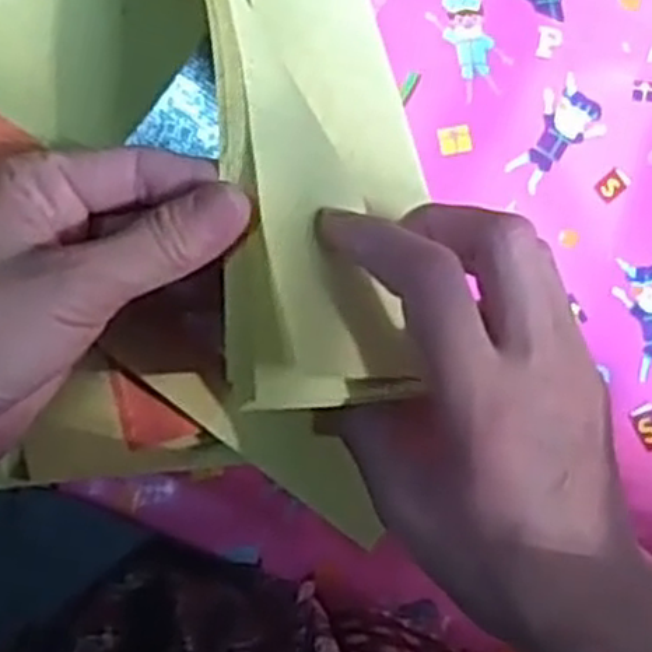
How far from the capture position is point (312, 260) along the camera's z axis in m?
0.306

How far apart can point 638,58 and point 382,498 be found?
449 mm

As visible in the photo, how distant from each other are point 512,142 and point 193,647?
14.22 inches

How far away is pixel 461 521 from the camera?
0.975ft

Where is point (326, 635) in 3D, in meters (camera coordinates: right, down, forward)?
(0.002, 0.140, 0.478)

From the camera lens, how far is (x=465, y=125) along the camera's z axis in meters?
0.643

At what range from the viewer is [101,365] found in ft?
1.210

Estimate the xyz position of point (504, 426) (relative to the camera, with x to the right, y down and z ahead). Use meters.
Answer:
(0.051, 0.028, 0.284)

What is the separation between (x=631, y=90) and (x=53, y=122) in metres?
0.420

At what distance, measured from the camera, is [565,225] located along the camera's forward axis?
642 millimetres

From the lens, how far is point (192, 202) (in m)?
0.303

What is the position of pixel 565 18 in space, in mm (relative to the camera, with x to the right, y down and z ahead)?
(162, -208, 650)

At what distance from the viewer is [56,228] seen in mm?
312

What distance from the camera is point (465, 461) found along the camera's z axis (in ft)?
0.945

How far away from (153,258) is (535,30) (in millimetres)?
437

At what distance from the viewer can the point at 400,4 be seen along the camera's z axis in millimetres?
652

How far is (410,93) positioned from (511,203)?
0.323 feet
